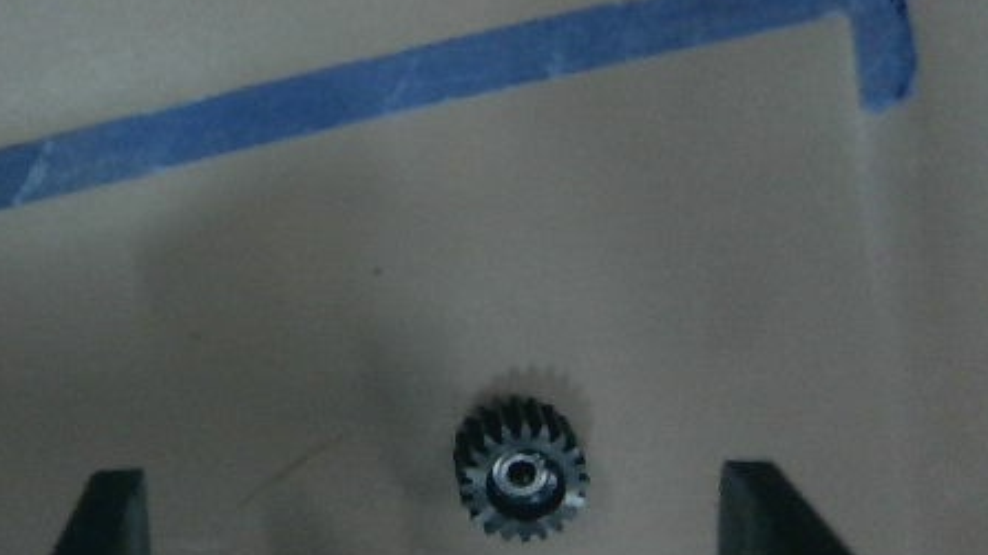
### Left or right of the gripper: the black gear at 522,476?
right

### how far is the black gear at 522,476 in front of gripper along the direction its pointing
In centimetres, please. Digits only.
1.9

